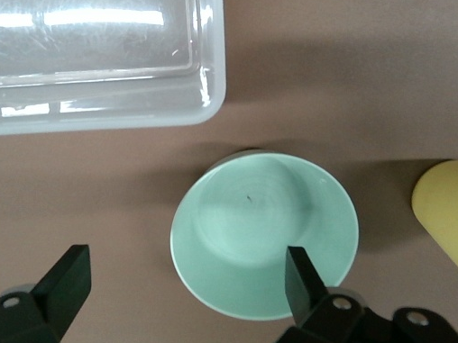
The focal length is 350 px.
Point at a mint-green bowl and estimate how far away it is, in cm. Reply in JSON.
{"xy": [259, 203], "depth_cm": 26.1}
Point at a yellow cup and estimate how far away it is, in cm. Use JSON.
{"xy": [453, 194], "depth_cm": 22.2}
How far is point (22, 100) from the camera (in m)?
0.234
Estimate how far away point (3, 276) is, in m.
0.273
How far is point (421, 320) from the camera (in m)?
0.094
